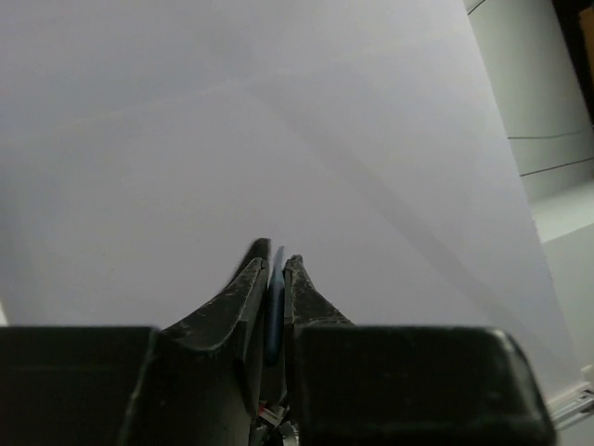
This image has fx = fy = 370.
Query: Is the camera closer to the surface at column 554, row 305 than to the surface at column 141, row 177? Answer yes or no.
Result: no
